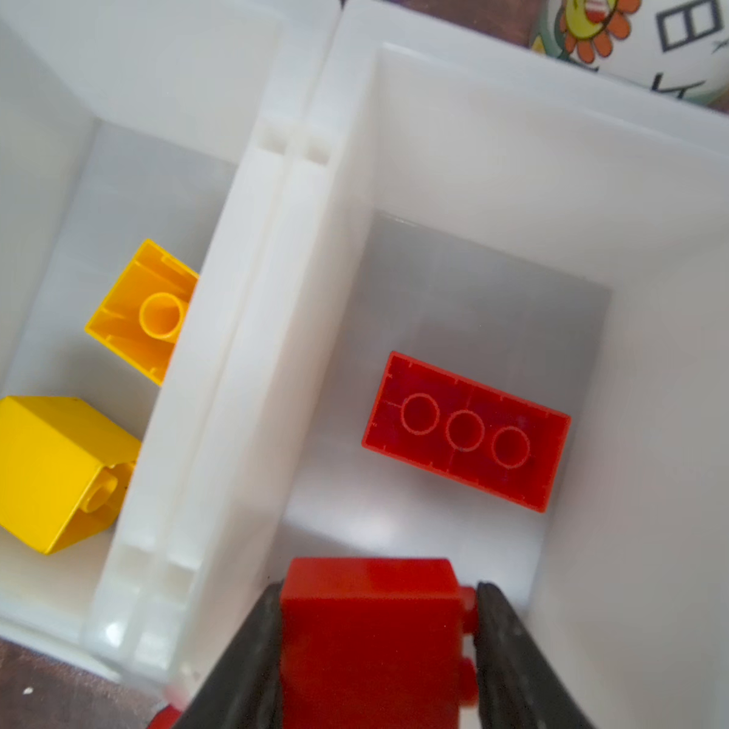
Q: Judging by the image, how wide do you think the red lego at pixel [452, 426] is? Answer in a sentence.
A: The physical width of the red lego at pixel [452, 426] comes out to 31mm.
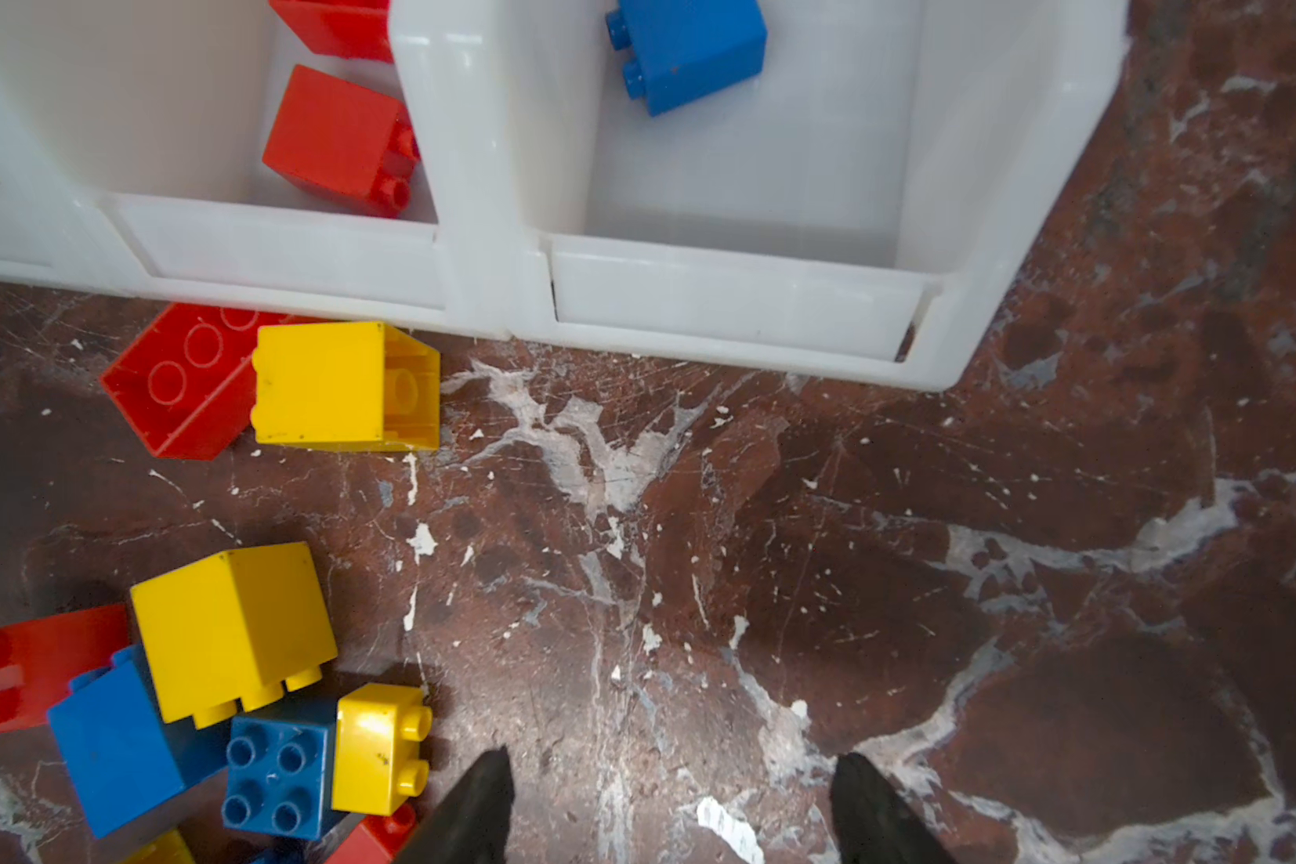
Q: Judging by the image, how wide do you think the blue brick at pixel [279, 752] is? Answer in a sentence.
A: The physical width of the blue brick at pixel [279, 752] comes out to 30mm.
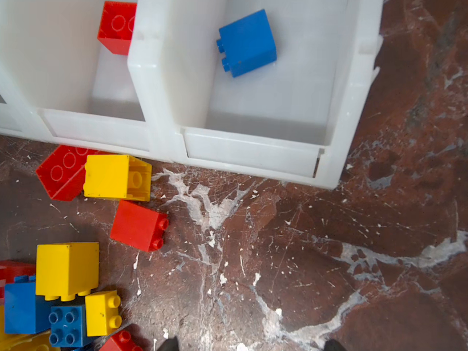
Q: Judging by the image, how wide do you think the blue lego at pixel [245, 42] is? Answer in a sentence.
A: The physical width of the blue lego at pixel [245, 42] comes out to 39mm.
